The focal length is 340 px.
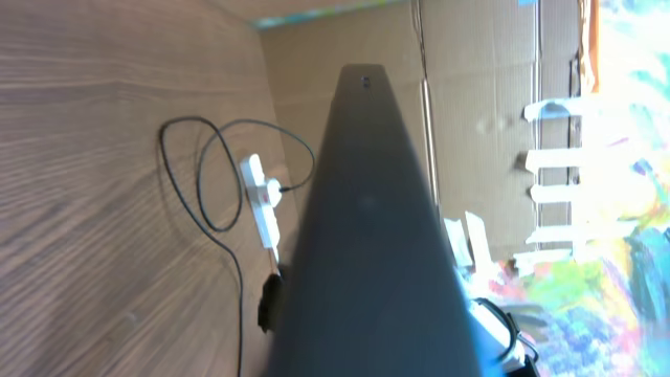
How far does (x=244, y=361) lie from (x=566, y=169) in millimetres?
1015

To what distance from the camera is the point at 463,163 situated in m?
1.024

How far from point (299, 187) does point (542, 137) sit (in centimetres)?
74.0

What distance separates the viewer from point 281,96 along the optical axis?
1.010 m

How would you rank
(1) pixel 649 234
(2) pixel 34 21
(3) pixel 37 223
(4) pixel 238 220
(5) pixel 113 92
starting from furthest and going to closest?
(1) pixel 649 234 → (4) pixel 238 220 → (5) pixel 113 92 → (2) pixel 34 21 → (3) pixel 37 223

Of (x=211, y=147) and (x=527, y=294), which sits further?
(x=527, y=294)

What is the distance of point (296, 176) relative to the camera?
3.533ft

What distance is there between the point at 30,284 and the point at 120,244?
94 millimetres

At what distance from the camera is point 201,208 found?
0.518m

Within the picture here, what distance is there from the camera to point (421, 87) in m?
0.968

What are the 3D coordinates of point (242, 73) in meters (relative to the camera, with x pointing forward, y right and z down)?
(0.782, -0.216, -0.266)

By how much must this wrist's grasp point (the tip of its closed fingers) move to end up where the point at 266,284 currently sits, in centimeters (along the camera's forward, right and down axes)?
(17.8, -5.5, 4.3)

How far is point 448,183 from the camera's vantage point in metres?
1.047

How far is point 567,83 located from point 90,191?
1112mm

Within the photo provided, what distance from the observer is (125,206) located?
363 mm

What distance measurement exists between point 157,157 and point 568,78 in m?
1.041

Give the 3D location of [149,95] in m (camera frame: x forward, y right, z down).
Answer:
(0.431, -0.239, -0.119)

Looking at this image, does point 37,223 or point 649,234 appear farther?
point 649,234

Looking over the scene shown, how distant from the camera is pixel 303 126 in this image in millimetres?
1028

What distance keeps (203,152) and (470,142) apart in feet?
2.515

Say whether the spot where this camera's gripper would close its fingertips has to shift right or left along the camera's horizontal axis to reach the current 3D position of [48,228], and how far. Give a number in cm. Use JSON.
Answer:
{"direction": "left", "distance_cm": 23.4}

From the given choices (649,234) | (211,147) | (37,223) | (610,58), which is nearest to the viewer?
(37,223)

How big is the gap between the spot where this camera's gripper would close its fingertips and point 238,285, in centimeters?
55.3

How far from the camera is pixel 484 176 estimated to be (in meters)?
1.032

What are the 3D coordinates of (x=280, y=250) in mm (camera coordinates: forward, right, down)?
(863, -142, 155)

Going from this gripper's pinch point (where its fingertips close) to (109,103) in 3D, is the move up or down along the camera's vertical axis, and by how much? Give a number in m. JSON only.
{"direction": "up", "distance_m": 0.126}

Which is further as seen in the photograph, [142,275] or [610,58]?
[610,58]
